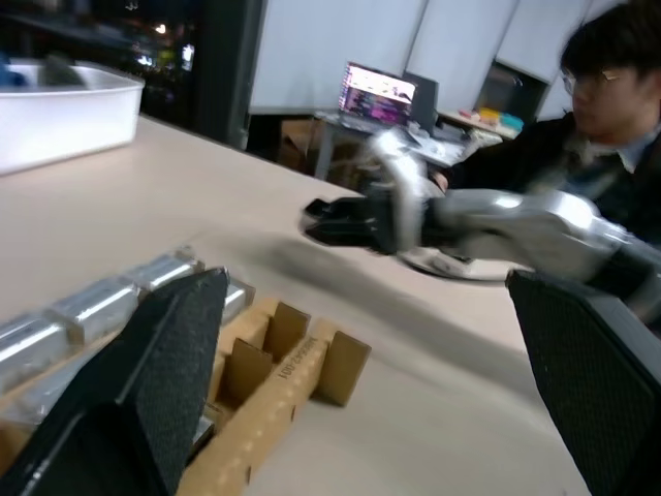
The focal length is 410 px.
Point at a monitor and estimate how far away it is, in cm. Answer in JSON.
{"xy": [375, 95], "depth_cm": 157.5}
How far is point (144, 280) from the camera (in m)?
0.255
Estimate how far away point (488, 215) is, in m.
0.332
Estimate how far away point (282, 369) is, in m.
0.234
